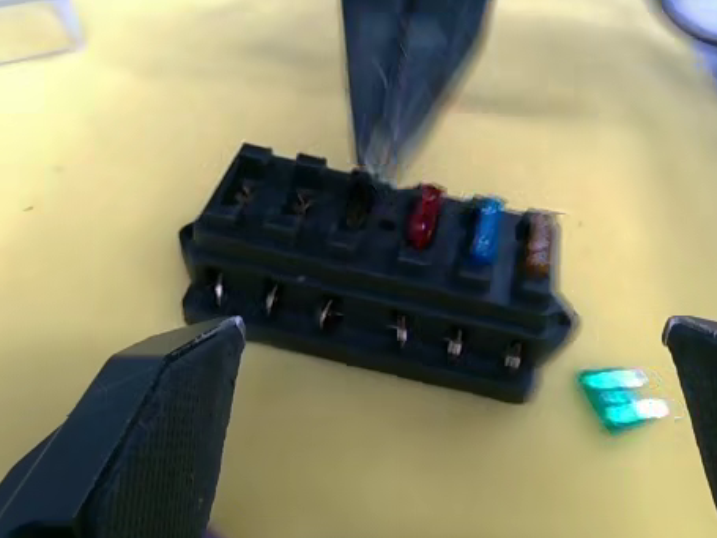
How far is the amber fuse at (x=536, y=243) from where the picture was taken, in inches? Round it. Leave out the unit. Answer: 6
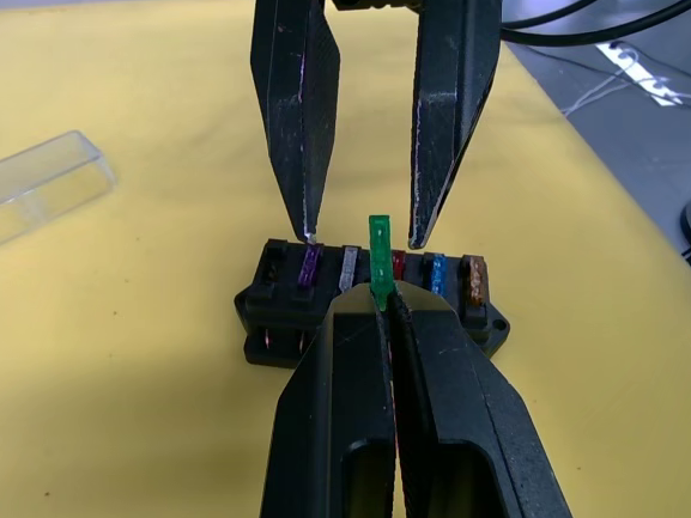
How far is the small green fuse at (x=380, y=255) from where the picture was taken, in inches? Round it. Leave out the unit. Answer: 4
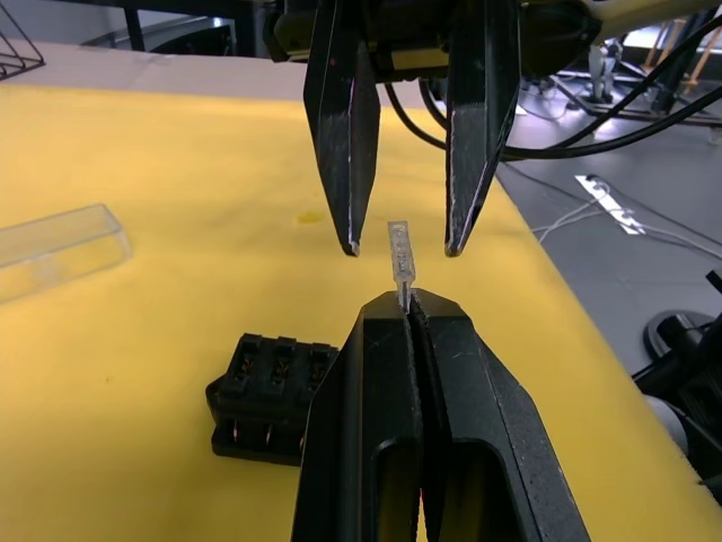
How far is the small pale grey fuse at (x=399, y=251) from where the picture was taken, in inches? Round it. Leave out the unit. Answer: 4
